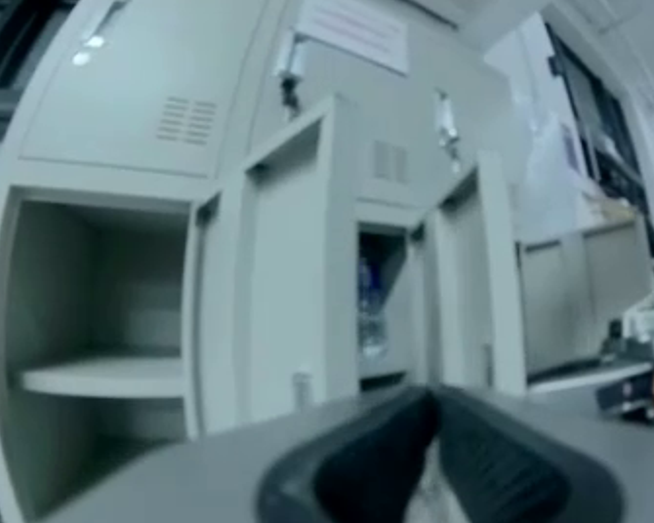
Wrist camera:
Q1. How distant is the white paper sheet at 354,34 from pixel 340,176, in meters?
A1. About 0.452 meters.

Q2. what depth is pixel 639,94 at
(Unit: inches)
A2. The camera is 106.4 inches from pixel 639,94.

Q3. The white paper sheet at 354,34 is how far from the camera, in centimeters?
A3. Depth: 43.2 centimeters.

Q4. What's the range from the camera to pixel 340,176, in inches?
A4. Pixel 340,176 sits about 5.7 inches away.

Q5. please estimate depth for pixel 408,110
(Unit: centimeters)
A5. 45.1 centimeters or so.

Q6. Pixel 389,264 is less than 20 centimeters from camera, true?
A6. No

